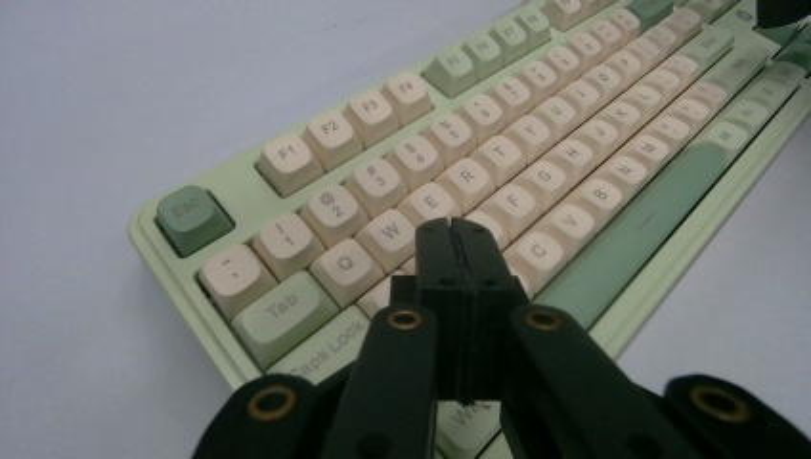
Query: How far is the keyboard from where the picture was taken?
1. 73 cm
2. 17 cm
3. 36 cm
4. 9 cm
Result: 2
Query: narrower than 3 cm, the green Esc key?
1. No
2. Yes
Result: 2
